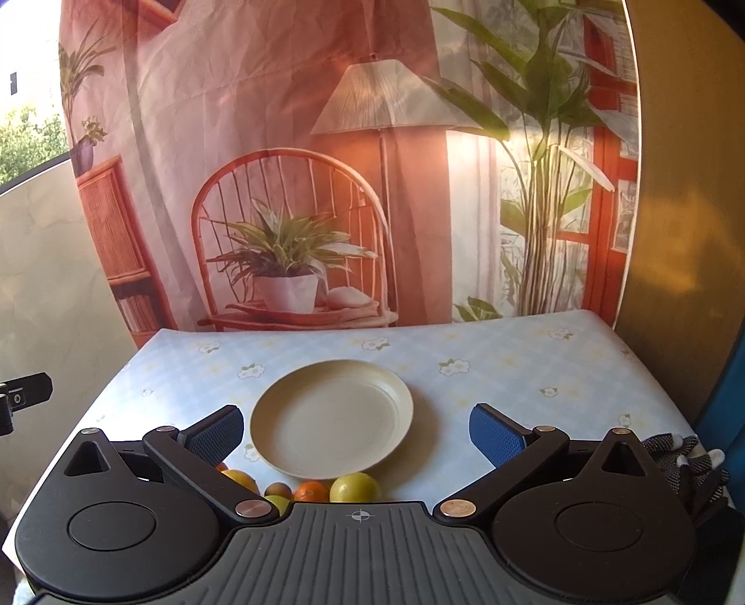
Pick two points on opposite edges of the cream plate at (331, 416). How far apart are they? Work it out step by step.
Actual size ≈ 19.7 cm
Opposite edges: (252, 442), (411, 395)
Size in the image = √((411 − 252)² + (442 − 395)²) = 166 px
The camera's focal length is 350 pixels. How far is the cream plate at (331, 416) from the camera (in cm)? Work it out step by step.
Distance = focal length × actual size / size in the image = 350 × 19.7 / 166 = 41.5 cm
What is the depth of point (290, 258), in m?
0.660
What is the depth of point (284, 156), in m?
0.549
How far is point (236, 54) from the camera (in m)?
0.445
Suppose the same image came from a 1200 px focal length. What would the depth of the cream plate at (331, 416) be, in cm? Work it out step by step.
Distance = focal length × actual size / size in the image = 1200 × 19.7 / 166 = 142.4 cm
